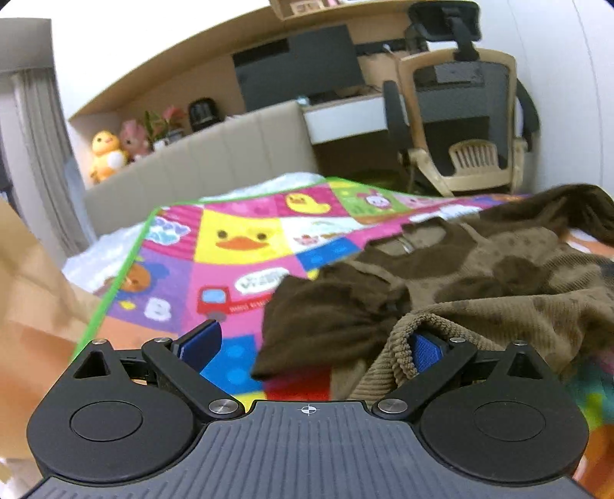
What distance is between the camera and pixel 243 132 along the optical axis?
1.150m

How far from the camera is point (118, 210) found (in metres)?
1.336

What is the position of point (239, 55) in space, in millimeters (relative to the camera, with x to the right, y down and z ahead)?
(-397, -1158, 1341)

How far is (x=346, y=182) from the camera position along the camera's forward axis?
2.991 feet

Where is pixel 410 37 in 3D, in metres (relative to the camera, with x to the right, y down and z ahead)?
(0.588, -1.251, 1.231)

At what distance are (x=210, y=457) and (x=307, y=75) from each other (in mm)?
1649

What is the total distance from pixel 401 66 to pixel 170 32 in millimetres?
1166

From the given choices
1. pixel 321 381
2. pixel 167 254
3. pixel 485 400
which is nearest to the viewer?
pixel 485 400

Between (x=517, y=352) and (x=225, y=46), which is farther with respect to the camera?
(x=225, y=46)

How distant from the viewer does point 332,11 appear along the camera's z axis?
1158 mm

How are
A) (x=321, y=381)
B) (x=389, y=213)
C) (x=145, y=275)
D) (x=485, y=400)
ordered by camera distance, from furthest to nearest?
(x=389, y=213), (x=145, y=275), (x=321, y=381), (x=485, y=400)

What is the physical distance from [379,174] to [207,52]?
1226 mm

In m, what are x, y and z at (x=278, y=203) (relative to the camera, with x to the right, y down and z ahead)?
(-0.080, -0.139, 0.756)

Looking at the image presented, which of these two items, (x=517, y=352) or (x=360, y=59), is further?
(x=360, y=59)

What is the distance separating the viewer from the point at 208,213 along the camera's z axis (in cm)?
62.4

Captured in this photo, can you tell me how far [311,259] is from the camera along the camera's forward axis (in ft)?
1.519

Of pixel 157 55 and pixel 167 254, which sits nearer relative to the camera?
pixel 167 254

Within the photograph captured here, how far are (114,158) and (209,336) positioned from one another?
184.2 cm

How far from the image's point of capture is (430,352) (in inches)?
4.08

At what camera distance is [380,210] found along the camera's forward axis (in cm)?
77.6

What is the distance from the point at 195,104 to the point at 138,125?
1.476 feet

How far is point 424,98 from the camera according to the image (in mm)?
793

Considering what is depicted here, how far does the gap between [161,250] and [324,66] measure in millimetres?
1376
